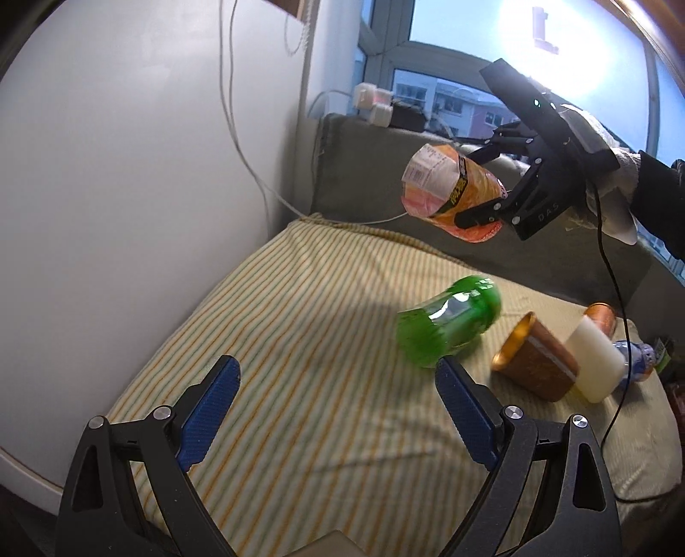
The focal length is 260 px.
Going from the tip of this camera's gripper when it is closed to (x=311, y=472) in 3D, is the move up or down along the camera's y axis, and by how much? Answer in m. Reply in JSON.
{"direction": "down", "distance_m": 0.091}

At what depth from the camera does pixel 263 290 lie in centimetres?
29.7

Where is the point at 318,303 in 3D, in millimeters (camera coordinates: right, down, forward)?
(-21, 21, 289)

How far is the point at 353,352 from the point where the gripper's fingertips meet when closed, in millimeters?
112

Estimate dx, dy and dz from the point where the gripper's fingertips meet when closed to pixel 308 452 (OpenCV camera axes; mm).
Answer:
(-20, 81, 25)

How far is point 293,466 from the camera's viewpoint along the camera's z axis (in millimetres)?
145

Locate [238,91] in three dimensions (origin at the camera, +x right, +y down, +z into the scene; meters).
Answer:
(-0.127, -0.247, 0.253)

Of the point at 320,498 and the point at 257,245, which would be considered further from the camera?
the point at 257,245

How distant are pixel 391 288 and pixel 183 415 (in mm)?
292

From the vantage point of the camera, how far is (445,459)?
0.155 m

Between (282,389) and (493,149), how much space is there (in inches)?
12.51

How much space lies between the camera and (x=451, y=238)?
44.4cm

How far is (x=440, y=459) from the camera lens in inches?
6.08

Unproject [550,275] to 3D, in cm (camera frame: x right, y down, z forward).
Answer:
(43.5, -1.9, 41.0)

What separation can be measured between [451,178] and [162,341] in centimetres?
34.8

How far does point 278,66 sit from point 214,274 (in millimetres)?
342

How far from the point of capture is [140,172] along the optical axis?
0.174 m

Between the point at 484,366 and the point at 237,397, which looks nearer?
the point at 237,397

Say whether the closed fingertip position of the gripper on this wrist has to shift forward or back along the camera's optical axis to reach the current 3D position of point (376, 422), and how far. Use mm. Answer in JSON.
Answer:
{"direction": "forward", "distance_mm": 50}

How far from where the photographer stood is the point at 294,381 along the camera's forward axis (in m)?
0.205

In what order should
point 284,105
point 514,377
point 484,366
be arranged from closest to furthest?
point 514,377
point 484,366
point 284,105

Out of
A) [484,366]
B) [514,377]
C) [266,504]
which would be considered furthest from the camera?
[484,366]

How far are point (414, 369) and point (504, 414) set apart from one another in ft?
0.547

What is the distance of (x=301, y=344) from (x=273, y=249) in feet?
0.585

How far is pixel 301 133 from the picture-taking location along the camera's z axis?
442 mm

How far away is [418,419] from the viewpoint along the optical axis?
18.4 cm

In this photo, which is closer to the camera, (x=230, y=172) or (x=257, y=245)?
(x=230, y=172)
